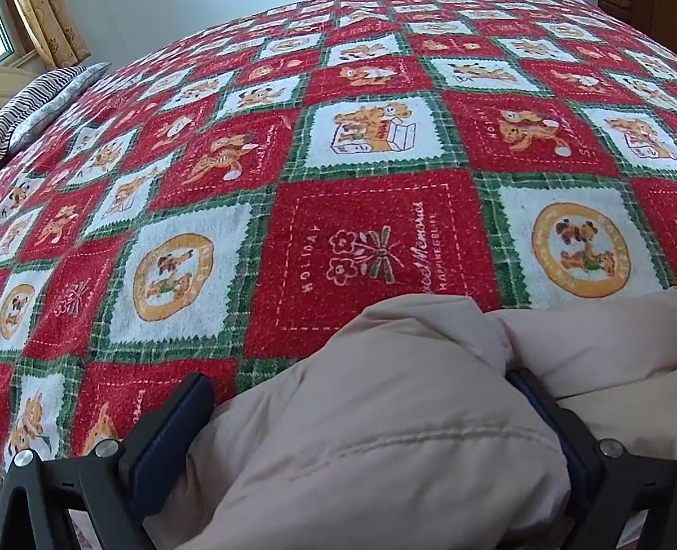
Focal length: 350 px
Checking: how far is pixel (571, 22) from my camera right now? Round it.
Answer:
It's 33 cm away.
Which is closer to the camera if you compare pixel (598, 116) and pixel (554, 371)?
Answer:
Pixel (554, 371) is nearer the lens.
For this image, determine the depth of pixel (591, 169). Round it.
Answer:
It's 14 cm away.
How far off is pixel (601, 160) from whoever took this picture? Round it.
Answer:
14 cm, roughly.
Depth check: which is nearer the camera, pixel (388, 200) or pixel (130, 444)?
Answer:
Pretty sure it's pixel (130, 444).
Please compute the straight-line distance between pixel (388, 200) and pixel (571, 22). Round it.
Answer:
I get 51 cm.
